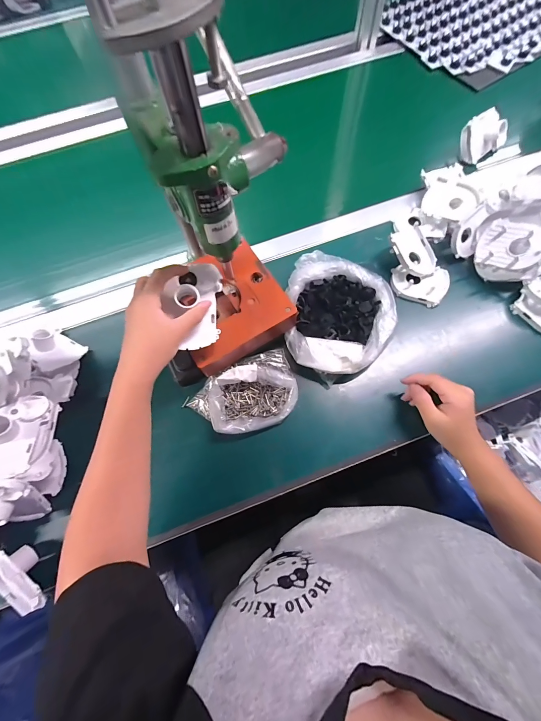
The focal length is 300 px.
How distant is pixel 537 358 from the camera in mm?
441

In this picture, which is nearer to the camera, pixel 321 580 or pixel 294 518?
pixel 321 580

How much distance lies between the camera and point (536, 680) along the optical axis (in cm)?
16.2

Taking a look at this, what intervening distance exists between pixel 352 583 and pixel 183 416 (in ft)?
0.935

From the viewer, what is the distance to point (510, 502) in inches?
13.51

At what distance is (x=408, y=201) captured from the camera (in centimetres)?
52.9

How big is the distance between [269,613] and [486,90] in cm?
95.4

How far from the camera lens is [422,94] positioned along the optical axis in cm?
69.0

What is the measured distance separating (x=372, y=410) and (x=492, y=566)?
22.2 centimetres

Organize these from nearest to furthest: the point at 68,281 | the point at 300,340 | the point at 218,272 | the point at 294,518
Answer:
the point at 218,272
the point at 300,340
the point at 294,518
the point at 68,281

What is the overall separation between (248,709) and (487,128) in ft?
2.691

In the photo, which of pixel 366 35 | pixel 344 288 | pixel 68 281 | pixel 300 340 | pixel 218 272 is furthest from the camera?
pixel 68 281

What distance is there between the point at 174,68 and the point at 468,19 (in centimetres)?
91.3

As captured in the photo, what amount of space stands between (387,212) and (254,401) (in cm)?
41.9

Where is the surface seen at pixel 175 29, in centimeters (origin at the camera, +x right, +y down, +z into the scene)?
(-5.1, -17.5, 15.7)

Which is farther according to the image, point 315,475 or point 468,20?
point 468,20

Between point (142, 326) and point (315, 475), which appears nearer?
point (142, 326)

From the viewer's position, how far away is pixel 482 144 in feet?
1.787

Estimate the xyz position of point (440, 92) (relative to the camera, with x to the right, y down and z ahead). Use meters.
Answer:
(0.380, -0.600, 0.662)

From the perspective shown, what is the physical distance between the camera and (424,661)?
0.627 feet

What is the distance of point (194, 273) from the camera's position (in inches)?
13.83

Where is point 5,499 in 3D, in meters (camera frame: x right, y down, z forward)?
(-0.303, 0.159, 0.339)

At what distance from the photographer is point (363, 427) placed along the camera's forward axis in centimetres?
43.2
